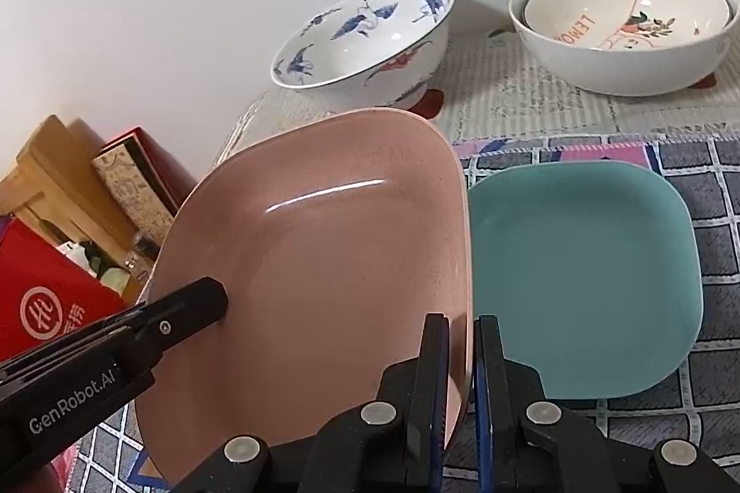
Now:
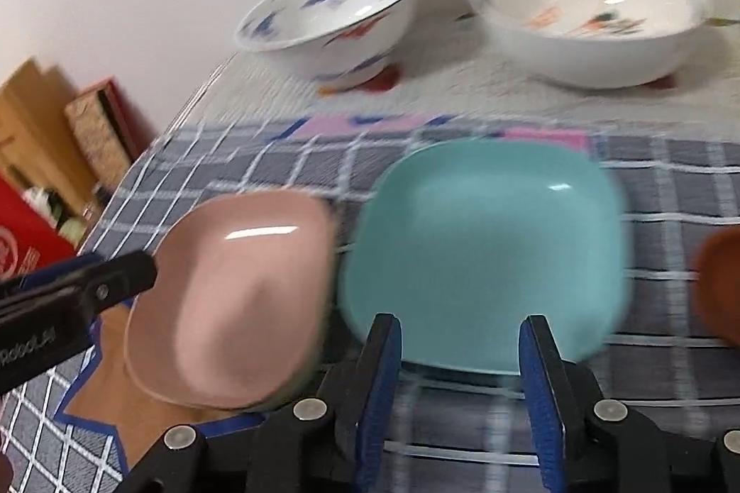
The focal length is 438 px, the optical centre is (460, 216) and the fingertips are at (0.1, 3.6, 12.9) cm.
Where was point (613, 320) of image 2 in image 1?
[695, 332]
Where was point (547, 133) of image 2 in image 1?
[604, 149]
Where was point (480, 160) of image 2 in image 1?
[545, 184]
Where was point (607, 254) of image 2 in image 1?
[677, 264]
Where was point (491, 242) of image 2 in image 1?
[569, 265]
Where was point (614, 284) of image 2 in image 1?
[691, 295]
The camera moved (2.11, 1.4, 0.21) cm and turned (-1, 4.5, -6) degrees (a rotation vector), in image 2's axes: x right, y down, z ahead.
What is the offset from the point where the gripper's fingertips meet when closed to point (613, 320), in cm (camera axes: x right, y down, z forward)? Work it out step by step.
Match in image 1: (695, 332)
Lens distortion: too large to triangulate
Estimated depth ≈ 18.0 cm
Right of the camera ≈ 6.7 cm
Down from the camera ≈ 4.6 cm
Offset = (right, down, depth) − fingertips = (6.7, 4.6, 18.0) − (0.1, 3.6, 12.9) = (6.6, 1.0, 5.1) cm
Between the fingers? no
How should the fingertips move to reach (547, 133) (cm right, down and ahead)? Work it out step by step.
Match in image 1: (604, 149)
Lens distortion: too large to triangulate
Estimated depth ≈ 28.7 cm
Right of the camera ≈ 5.8 cm
Down from the camera ≈ -5.6 cm
Offset = (right, down, depth) − fingertips = (5.8, -5.6, 28.7) − (0.1, 3.6, 12.9) = (5.7, -9.2, 15.8) cm
Between the fingers? no
